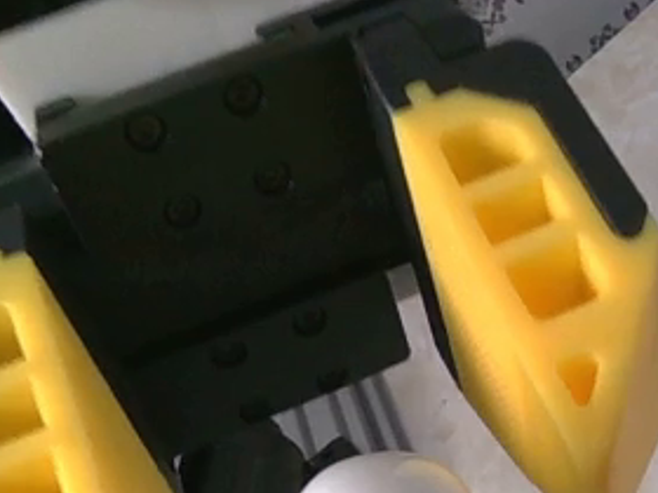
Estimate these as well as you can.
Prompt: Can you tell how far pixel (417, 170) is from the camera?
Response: around 13.2 cm

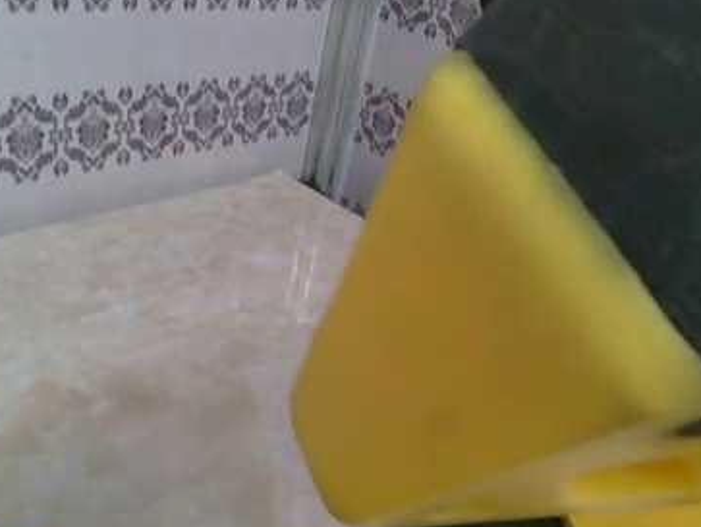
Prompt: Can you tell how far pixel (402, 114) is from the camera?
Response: around 80.1 cm

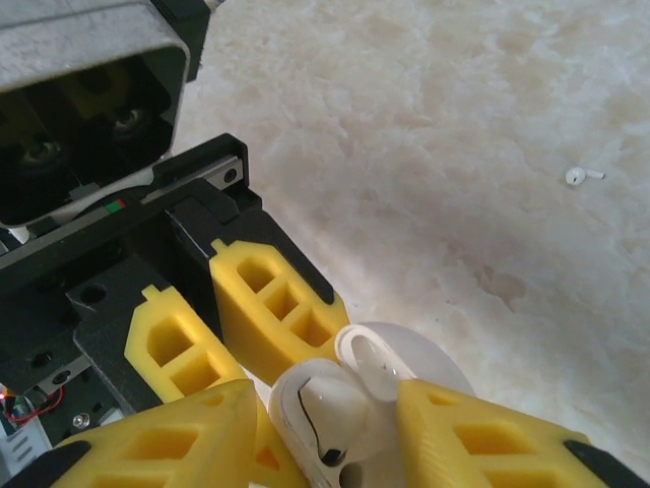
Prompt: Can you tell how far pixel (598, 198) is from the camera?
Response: around 35.5 cm

